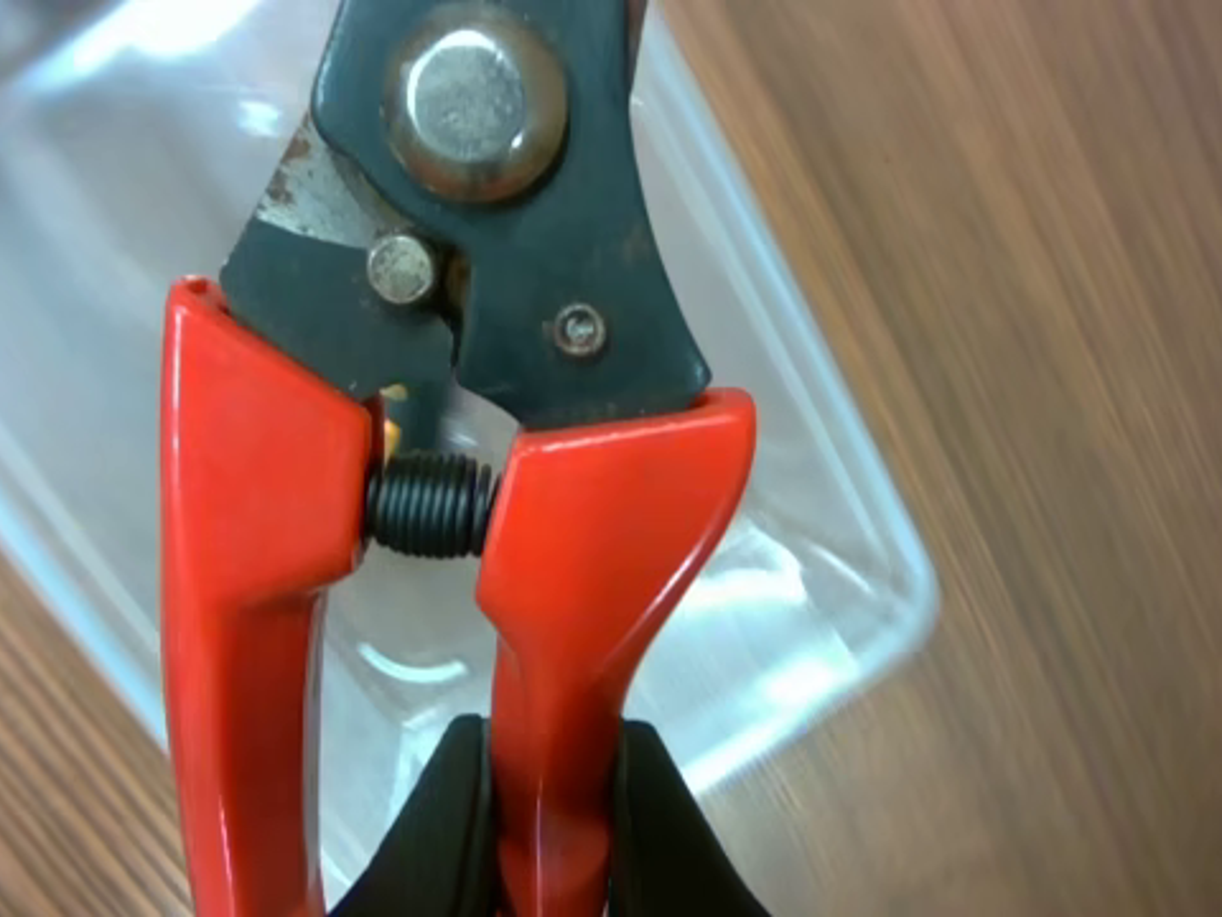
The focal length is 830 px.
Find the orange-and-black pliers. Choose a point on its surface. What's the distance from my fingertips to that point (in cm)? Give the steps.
Where the fingertips would meet: pixel (553, 759), depth ≈ 9.5 cm
Orange-and-black pliers: pixel (446, 253), depth ≈ 6.5 cm
Forward = object depth − fingertip depth = 6.5 − 9.5 = -3.0 cm
Right of the fingertips ≈ -0.8 cm
Down from the fingertips ≈ -5.1 cm
Straight-line distance = √(forward² + right² + down²) = √((-3.0)² + (-0.8)² + (-5.1)²) = 6.0 cm
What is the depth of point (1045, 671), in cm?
33.0
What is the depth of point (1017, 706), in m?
0.331
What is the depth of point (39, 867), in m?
0.303
